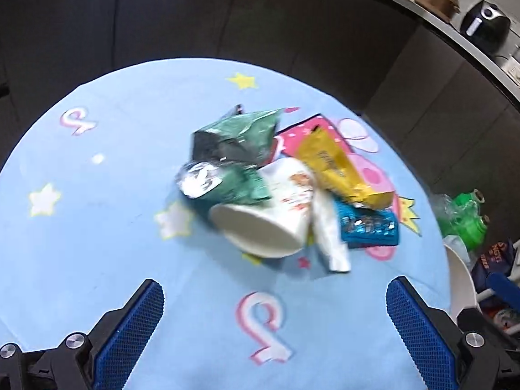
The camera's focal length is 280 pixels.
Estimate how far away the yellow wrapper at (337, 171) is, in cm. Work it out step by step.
Physical size ≈ 11.0 cm
Endpoints: (303, 139), (379, 209)
Apparent size = √((379 - 303)² + (209 - 139)²) = 103 px
Depth = focal length × physical size / apparent size = 280 × 11.0 / 103 = 29.9 cm
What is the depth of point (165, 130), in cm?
29.3
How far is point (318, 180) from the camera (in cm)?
28.9
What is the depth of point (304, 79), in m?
1.11
